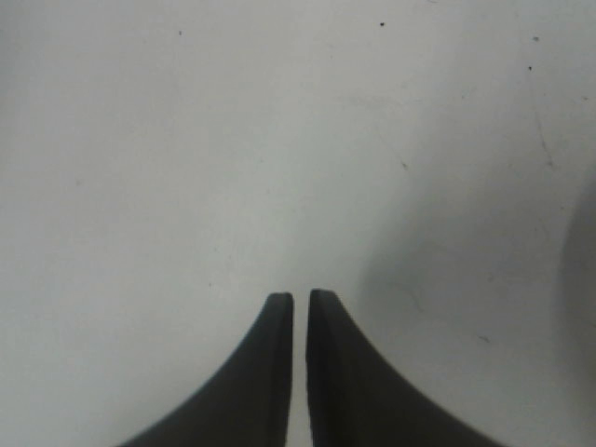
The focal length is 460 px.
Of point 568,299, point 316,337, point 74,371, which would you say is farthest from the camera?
point 74,371

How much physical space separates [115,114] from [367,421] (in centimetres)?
20.5

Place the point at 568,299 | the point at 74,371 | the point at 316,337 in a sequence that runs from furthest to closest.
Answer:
the point at 74,371 > the point at 568,299 > the point at 316,337

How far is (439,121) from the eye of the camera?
20.5 centimetres

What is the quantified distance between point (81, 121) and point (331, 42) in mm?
128

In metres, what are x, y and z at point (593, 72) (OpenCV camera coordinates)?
(0.124, -0.056, 0.197)

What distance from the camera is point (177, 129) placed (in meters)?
0.223

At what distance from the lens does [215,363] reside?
215 mm

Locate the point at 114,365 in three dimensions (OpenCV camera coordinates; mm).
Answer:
(-87, 76, 222)

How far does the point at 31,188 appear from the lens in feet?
0.768

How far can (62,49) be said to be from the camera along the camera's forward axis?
0.772 ft

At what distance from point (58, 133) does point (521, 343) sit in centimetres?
23.5

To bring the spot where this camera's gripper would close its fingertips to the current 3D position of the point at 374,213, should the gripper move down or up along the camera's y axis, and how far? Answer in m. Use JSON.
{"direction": "up", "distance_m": 0.027}

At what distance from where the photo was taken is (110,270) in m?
0.225

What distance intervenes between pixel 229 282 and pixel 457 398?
0.111 meters

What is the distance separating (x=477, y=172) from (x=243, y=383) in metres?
0.159

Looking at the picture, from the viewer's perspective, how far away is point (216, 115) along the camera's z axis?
0.725 feet

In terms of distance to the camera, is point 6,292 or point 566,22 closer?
point 566,22

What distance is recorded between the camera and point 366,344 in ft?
0.291

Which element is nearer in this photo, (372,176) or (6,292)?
(372,176)

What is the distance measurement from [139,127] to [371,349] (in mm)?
179

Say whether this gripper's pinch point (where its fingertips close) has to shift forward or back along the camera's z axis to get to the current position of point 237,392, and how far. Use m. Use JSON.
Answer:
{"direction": "back", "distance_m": 0.047}

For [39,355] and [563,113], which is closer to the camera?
[563,113]

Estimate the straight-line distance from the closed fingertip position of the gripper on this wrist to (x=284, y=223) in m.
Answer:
0.096

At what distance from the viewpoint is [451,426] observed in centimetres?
6.4

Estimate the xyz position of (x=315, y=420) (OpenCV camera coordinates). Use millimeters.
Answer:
(4, 46, 101)

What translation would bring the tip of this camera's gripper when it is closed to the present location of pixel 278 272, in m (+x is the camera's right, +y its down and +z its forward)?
(-0.009, 0.000, 0.092)
